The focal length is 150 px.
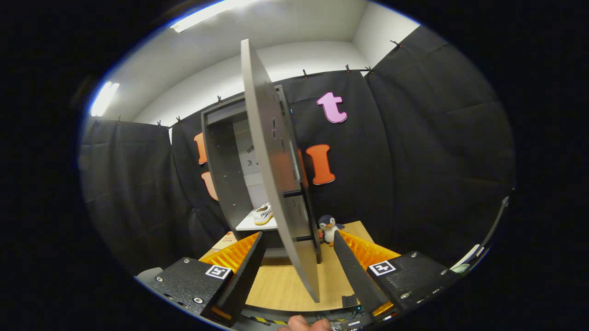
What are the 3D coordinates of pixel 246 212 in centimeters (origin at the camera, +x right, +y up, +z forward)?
(-29.4, -26.7, 79.0)

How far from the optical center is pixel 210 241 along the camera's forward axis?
111.8cm

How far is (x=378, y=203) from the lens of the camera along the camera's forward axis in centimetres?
102.2

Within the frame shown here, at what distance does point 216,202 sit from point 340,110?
1.334 m

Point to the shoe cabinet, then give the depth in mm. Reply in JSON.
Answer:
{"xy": [225, 170], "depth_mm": 693}

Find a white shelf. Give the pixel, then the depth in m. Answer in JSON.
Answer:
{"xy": [251, 225], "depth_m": 0.645}

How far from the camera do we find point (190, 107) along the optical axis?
3.833ft

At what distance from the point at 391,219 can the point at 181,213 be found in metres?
1.860

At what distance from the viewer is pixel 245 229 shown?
2.073 ft

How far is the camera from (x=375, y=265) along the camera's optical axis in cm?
7.0

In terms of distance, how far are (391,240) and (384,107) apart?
129.1cm

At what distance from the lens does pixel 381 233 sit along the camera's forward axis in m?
1.051

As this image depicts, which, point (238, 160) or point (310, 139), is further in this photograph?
point (310, 139)

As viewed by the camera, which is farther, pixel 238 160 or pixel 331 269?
pixel 238 160

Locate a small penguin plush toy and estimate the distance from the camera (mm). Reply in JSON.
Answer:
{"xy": [328, 228], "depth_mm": 766}

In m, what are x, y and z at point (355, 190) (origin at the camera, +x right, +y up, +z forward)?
(0.420, -0.160, 1.041)

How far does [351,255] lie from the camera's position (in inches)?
3.79

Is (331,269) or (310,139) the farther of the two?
(310,139)

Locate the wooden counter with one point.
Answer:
(280, 285)

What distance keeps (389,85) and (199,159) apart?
1.699m

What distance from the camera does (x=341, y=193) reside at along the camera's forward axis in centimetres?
106.4
